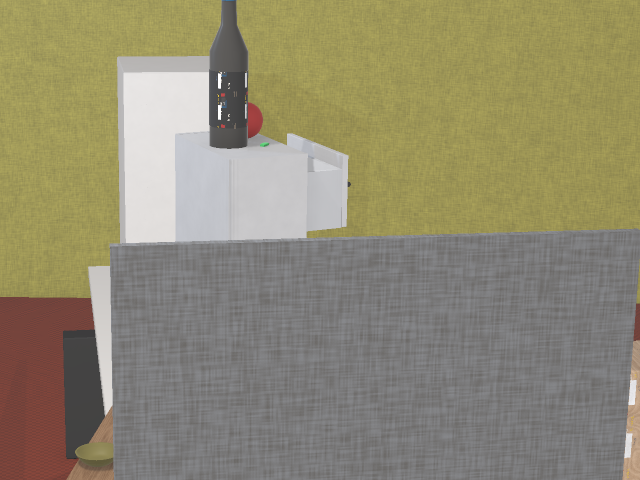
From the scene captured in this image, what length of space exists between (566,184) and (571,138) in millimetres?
212

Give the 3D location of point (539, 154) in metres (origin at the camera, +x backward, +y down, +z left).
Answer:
(-6.546, -0.386, -0.990)

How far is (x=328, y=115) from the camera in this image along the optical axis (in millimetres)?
6474

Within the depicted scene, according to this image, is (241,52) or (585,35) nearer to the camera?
(241,52)

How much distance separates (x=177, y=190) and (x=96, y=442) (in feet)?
1.794

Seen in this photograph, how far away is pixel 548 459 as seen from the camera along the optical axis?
8.993 ft

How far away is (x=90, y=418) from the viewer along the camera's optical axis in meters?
4.851

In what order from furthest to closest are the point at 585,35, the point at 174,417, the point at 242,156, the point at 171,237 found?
the point at 585,35 > the point at 171,237 > the point at 242,156 > the point at 174,417

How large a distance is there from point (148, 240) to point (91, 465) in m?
2.848

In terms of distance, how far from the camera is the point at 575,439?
2.741m

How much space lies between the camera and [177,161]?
297.2 centimetres

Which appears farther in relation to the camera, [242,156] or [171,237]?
[171,237]

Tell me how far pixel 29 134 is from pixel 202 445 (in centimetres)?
408.9

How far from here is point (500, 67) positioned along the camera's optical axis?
6441mm

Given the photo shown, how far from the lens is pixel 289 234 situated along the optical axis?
2.822 m

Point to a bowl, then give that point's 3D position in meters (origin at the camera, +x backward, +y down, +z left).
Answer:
[96, 454], at (-2.986, 0.441, 0.460)

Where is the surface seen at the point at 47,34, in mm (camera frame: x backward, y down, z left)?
(-6348, -899, 1192)

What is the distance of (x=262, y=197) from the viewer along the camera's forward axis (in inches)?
109.31
